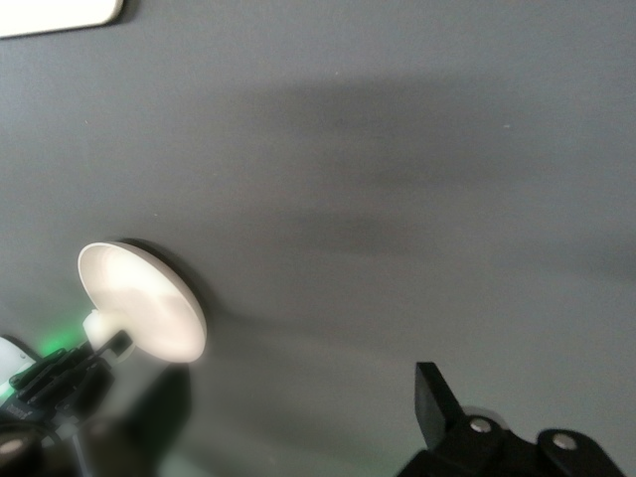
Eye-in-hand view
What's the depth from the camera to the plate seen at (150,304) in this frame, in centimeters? 52 centimetres
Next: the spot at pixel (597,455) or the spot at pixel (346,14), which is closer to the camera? the spot at pixel (597,455)
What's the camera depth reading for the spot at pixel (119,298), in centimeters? 54 centimetres
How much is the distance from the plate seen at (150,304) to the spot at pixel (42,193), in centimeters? 19 centimetres
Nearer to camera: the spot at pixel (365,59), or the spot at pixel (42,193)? the spot at pixel (365,59)
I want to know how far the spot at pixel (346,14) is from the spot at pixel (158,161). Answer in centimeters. 23 centimetres
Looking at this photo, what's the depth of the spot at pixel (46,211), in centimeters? 50 centimetres
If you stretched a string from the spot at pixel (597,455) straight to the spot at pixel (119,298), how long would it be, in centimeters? 57 centimetres
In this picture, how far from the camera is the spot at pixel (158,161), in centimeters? 37 centimetres
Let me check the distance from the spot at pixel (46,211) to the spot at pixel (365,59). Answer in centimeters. 47 centimetres
